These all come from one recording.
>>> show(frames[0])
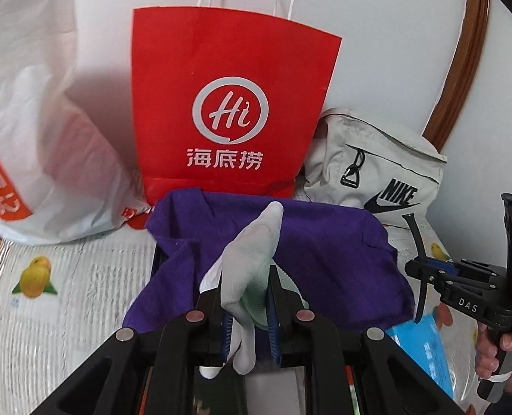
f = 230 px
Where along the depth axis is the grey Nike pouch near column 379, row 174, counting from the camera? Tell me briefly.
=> Somewhere near 0.343 m.
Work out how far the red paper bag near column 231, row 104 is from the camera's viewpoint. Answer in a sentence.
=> It's about 0.231 m away.
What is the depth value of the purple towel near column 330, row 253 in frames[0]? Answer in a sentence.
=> The camera is 0.324 m from the purple towel near column 330, row 253 in frames[0].
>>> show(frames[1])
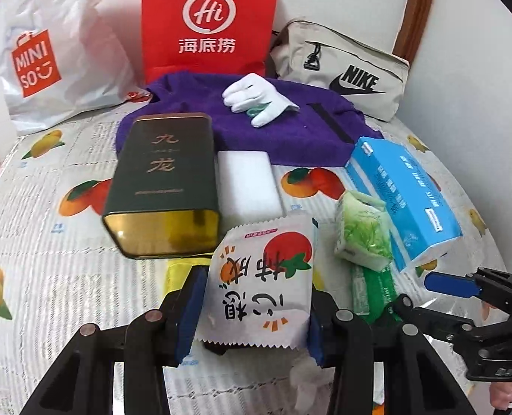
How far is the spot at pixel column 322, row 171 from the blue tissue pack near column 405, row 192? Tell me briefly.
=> 0.110 m or so.
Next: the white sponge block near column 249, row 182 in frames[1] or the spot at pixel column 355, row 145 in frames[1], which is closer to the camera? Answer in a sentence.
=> It looks like the white sponge block near column 249, row 182 in frames[1] is nearer.
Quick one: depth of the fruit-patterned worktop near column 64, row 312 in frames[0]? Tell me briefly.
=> Maybe 0.174 m.
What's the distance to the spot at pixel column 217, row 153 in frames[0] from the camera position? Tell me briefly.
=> Estimated at 0.276 m.
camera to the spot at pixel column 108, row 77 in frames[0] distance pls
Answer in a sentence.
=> The camera is 0.252 m from the spot at pixel column 108, row 77 in frames[0].
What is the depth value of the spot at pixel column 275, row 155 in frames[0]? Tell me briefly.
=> Roughly 0.293 m.
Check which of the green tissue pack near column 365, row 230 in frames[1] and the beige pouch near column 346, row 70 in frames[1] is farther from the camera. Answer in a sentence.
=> The beige pouch is the farther one.
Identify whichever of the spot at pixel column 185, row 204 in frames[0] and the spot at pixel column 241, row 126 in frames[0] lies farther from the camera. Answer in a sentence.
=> The spot at pixel column 185, row 204 in frames[0] is deeper.
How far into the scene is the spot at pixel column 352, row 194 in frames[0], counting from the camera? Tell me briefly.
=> 0.358 m, roughly.
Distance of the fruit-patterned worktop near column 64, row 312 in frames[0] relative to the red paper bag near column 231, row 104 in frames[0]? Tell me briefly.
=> Estimated: 0.309 m.
